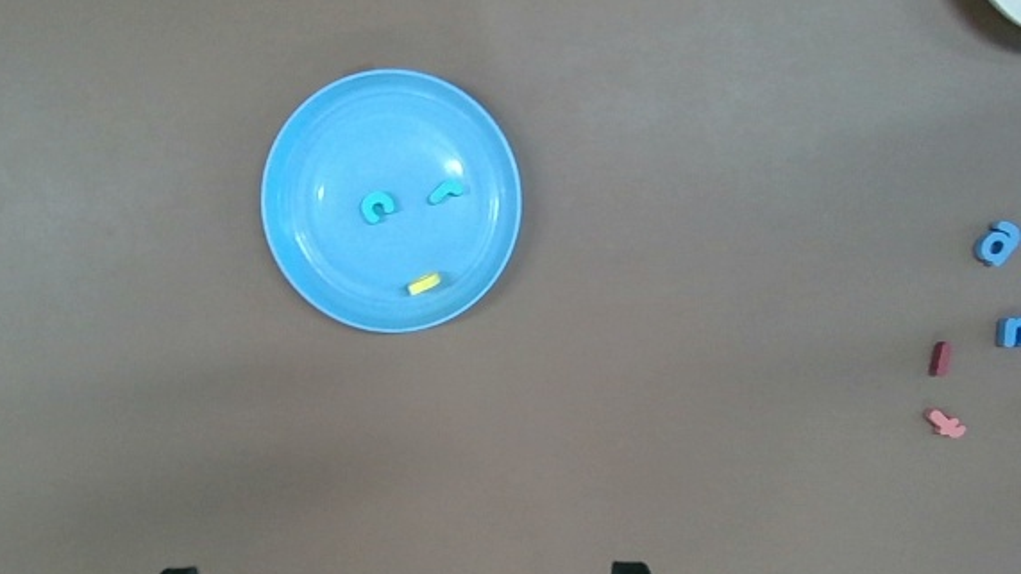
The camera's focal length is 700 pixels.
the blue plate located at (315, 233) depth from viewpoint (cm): 54.4
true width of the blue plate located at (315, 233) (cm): 19.8
